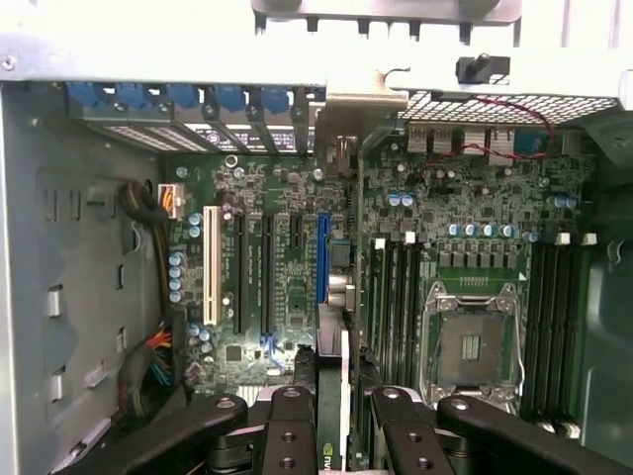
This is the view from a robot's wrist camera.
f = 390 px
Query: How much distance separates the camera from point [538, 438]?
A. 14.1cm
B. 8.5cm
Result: B
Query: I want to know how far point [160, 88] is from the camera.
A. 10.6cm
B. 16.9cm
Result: B
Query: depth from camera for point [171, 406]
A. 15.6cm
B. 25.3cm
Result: B
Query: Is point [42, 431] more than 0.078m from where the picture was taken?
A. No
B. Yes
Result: B
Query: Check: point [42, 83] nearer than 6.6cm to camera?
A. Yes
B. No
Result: B
